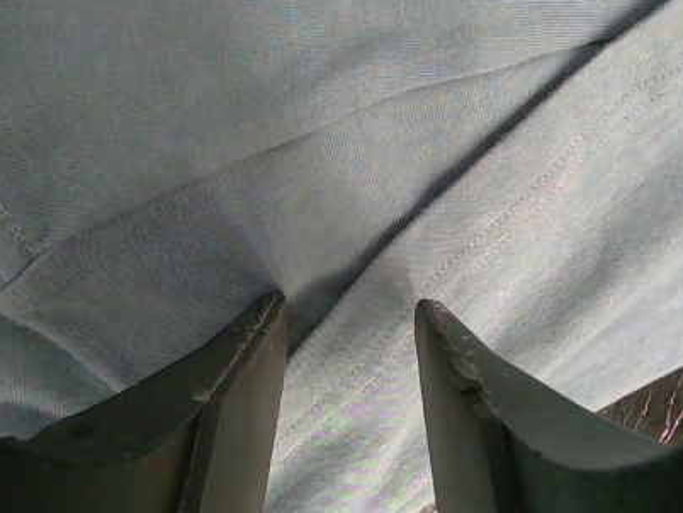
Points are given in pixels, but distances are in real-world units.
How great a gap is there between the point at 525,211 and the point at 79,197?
0.10 meters

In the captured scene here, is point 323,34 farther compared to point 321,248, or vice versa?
point 321,248

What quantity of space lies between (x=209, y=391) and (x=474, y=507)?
1.49 inches

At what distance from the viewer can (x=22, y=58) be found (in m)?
0.11

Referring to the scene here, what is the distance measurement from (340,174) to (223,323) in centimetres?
4.3

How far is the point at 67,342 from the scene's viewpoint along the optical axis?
0.14m

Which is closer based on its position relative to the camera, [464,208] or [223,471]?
[223,471]

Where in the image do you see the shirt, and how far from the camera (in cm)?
(318, 24), 12.5 cm

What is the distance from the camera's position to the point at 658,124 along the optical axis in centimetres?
17.1

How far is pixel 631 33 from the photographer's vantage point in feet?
0.50

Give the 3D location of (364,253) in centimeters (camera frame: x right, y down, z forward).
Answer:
(0.5, -0.1, 15.8)

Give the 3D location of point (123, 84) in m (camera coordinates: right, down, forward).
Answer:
(-0.039, -0.031, 0.117)

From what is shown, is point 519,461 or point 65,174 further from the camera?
point 65,174

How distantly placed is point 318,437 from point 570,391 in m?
0.09

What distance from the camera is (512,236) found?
0.17 metres

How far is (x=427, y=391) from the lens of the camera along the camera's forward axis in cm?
13.0

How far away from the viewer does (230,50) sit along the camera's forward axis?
0.12m

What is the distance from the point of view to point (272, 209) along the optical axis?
5.61 inches
